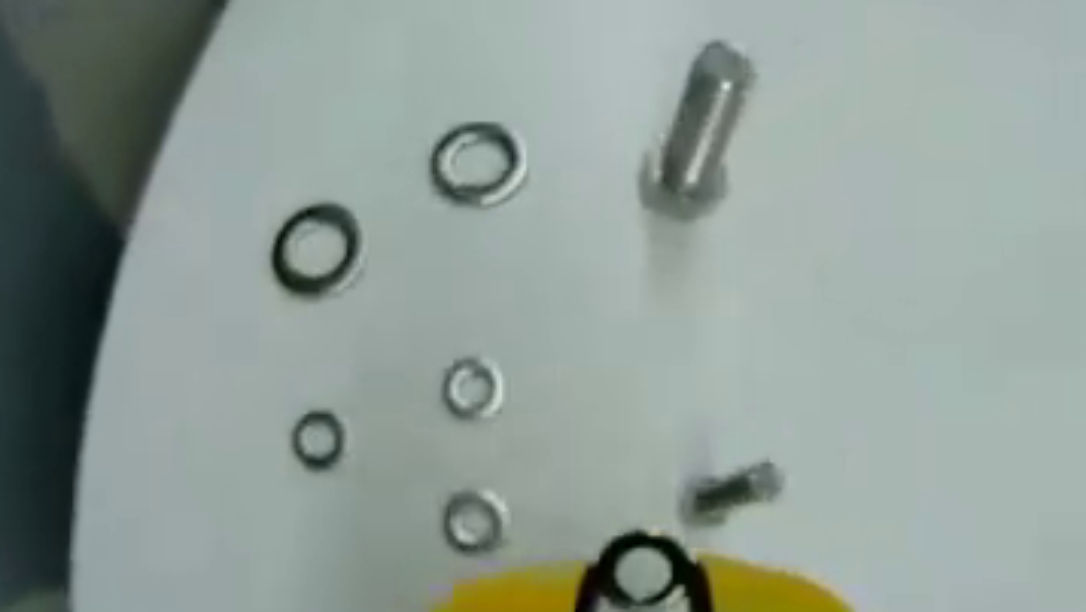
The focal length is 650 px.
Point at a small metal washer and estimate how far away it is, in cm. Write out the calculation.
Location: (482, 132)
Opposite edges: (430, 164), (527, 164)
Apparent span = 527 − 430 = 97 px
Physical span ≈ 3.7 cm
Depth = focal length × physical span / apparent span = 650 × 3.7 / 97 = 24.8 cm
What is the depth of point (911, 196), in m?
0.25
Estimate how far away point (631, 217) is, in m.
0.23
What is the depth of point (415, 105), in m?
0.24
